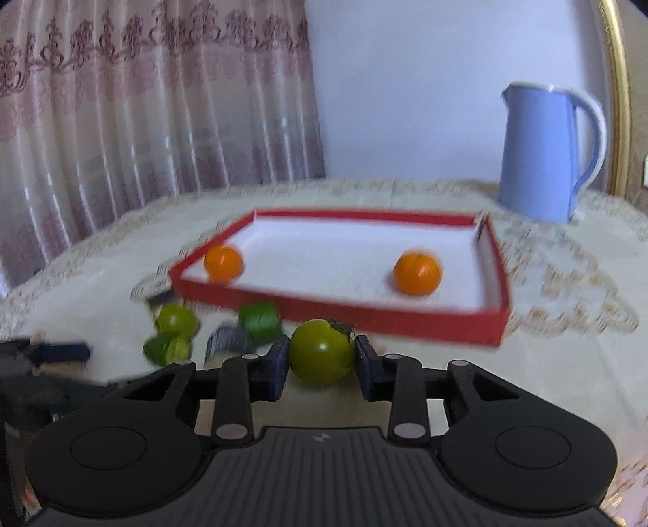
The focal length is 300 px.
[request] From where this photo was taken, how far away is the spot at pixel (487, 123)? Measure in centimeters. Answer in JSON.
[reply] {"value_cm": 84.1}
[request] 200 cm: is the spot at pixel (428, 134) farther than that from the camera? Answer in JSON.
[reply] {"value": false}
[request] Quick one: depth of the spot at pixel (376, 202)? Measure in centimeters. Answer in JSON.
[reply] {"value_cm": 50.7}
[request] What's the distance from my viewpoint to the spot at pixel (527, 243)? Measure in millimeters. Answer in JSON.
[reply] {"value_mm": 326}
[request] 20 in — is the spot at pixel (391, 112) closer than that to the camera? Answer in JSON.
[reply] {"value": false}
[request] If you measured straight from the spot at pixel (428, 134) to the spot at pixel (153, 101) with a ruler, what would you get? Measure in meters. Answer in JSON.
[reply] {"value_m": 0.964}
